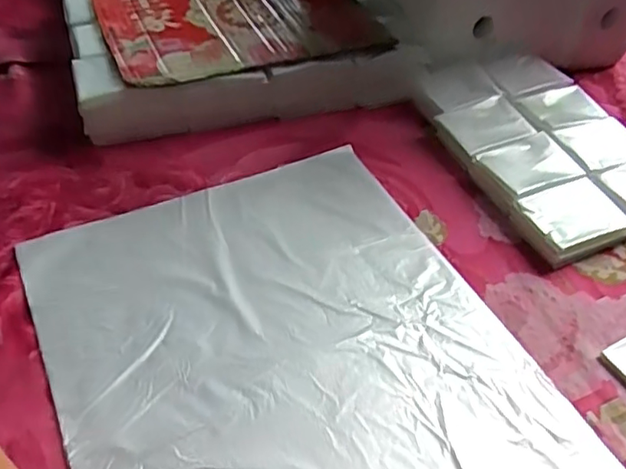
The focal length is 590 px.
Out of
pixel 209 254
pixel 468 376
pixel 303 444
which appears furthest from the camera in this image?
pixel 209 254

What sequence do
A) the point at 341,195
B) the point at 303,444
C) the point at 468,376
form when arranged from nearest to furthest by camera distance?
the point at 303,444, the point at 468,376, the point at 341,195

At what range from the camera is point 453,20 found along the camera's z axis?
0.583 meters

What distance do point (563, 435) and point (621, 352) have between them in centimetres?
8.6

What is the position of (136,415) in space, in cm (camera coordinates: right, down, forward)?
(-11.1, 11.4, 37.8)

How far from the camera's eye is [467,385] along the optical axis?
0.406 metres

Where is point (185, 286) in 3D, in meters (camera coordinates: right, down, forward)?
(-0.096, 0.039, 0.453)

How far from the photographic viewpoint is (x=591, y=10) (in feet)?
2.056

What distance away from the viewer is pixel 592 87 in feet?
2.180

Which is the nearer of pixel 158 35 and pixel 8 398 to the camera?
pixel 8 398

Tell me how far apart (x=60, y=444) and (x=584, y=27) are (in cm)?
63.3

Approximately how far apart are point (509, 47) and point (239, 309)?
0.411 m

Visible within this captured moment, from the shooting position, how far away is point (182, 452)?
36.4cm

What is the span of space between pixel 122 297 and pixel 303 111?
26.5cm

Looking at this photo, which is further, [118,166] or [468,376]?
[118,166]

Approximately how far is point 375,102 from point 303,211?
6.89 inches

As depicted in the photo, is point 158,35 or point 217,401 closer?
point 217,401

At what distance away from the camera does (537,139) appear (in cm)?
55.9

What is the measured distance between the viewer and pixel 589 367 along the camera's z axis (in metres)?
0.418

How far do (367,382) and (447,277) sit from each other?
0.388 ft

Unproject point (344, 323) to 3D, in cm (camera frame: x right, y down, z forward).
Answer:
(2.4, 6.6, 43.6)

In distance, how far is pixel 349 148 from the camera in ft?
1.851

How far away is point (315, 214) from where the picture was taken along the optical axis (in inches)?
19.95
